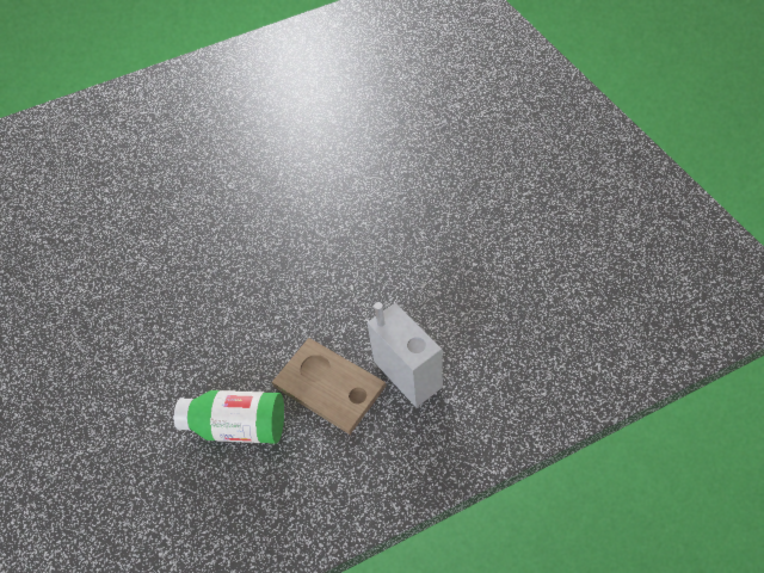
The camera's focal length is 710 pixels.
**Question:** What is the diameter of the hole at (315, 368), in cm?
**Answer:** 3.1

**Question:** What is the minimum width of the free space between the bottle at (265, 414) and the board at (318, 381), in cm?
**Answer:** 1.3

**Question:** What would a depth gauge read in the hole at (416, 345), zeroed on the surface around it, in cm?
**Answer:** 0.3

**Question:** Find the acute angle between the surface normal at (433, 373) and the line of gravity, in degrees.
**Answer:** 90

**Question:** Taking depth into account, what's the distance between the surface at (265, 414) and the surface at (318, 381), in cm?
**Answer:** 7.6

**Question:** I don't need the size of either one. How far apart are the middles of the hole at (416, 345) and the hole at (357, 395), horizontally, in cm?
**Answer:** 6.3

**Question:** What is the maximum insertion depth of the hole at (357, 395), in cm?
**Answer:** 0.7

